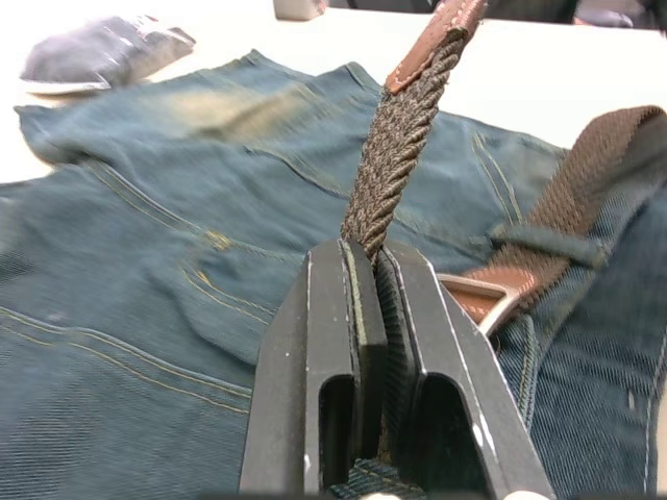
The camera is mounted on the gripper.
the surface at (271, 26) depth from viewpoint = 67.6 cm
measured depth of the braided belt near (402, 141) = 9.0 cm
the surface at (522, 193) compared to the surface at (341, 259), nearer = the surface at (341, 259)
